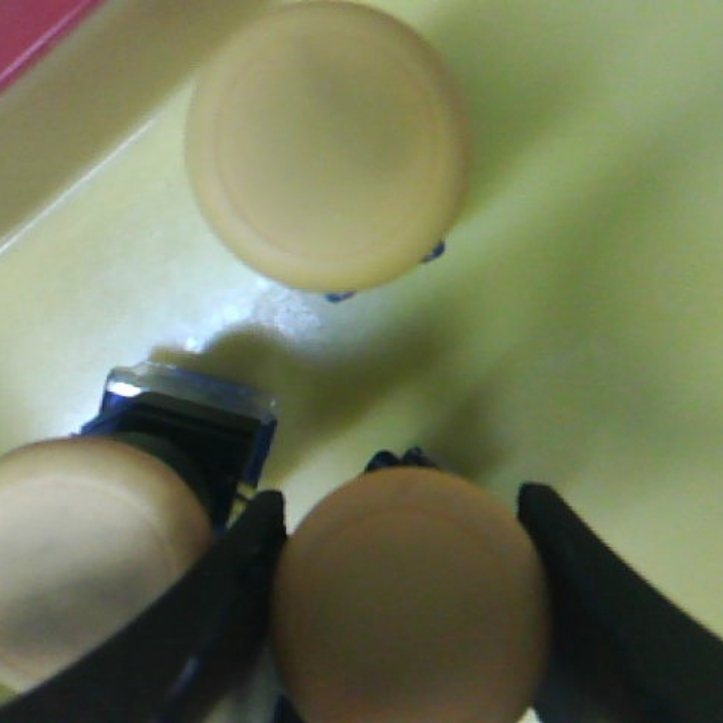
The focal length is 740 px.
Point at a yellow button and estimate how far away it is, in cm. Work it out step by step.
Pixel: (330, 124)
Edges: (187, 146), (469, 146)
Size in pixels = 469 - 187 = 282 px
Actual size ≈ 3.7 cm
Distance from the camera = focal length * actual size / size in pixels = 740 * 3.7 / 282 = 9.7 cm
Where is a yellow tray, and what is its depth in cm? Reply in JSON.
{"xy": [643, 330], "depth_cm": 17.6}
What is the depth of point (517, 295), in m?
0.17
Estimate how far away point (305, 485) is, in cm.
17.9
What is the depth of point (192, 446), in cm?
14.6
